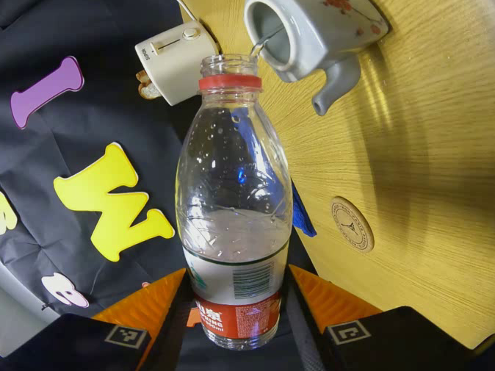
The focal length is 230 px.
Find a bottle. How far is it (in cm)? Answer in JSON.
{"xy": [232, 174], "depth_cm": 9.5}
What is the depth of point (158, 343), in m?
0.064
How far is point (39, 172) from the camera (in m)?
0.537
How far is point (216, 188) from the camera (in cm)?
9.5
